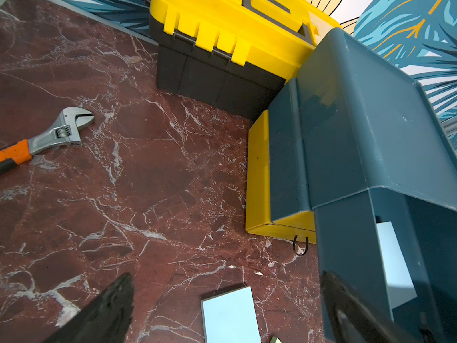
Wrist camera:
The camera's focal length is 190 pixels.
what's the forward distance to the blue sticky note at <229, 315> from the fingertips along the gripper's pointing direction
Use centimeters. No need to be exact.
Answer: Close to 9 cm.
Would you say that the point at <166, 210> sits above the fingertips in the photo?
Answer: Yes.
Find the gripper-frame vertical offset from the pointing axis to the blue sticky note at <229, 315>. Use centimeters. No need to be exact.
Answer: Go 20 cm down.
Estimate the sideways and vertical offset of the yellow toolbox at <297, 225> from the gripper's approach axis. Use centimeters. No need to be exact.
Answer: You'd move 10 cm to the right and 10 cm down.
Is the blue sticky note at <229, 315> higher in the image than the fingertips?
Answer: No.
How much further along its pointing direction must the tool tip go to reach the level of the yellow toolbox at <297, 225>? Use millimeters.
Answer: 149 mm ahead.
